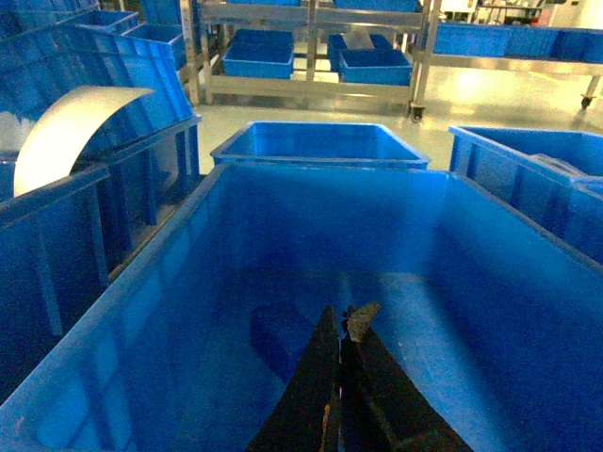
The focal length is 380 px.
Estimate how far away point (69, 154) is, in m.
0.423
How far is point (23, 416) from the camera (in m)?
0.133
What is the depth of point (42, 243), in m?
0.364
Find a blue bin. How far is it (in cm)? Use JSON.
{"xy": [302, 143], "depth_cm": 93.5}
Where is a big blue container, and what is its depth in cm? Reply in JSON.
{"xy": [529, 167], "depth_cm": 58.3}
